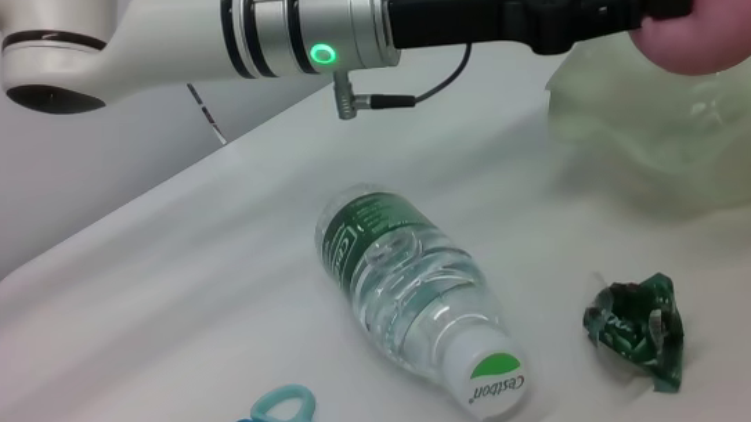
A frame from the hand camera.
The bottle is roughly 2 inches across.
